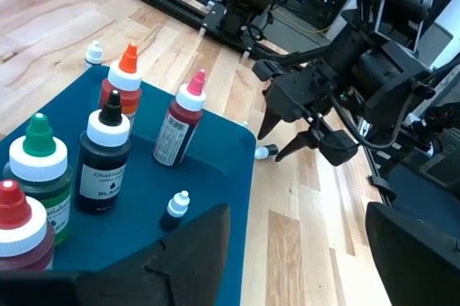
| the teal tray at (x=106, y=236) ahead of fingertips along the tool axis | 0.121 m |
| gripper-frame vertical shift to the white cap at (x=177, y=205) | down: 0.068 m |
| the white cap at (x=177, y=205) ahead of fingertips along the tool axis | 0.139 m |
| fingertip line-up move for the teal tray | left: 0.156 m and down: 0.089 m |
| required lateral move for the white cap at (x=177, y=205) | left |
